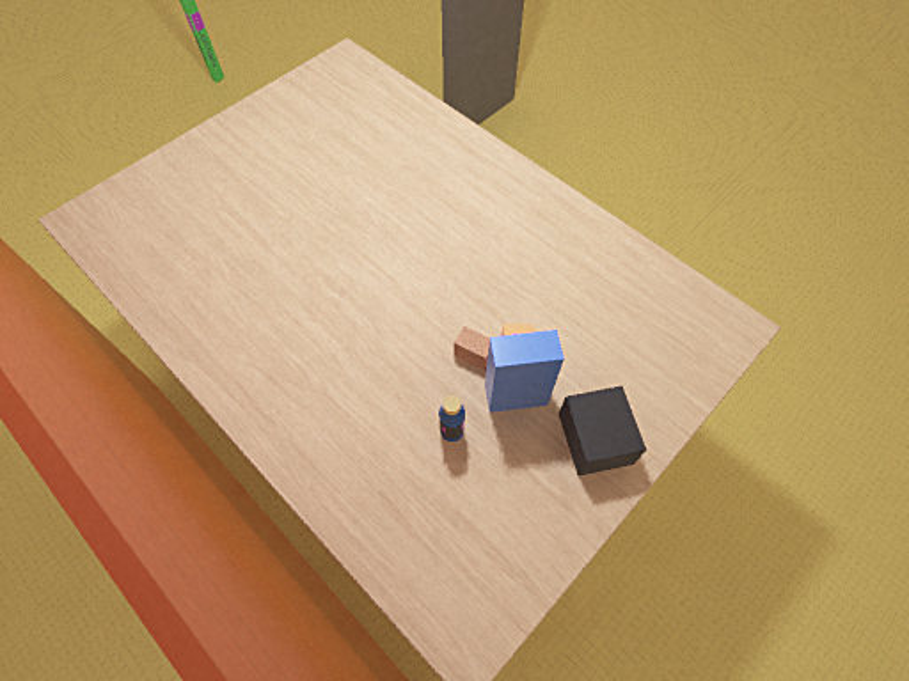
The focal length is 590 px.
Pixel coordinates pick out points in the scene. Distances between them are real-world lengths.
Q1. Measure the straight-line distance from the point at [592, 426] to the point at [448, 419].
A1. 0.245 m

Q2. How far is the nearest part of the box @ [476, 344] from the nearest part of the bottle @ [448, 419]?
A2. 0.115 m

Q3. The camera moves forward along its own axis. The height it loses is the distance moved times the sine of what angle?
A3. 61°

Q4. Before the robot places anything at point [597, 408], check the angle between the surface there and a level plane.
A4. 0°

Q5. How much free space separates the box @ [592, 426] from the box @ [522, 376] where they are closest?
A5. 0.025 m

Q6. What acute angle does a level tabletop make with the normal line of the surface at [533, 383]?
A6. 0°

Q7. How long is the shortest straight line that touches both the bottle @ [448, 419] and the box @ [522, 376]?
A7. 0.055 m

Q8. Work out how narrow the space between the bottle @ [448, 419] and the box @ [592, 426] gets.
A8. 0.178 m

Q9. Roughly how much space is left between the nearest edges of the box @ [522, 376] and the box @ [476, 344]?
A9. 0.032 m

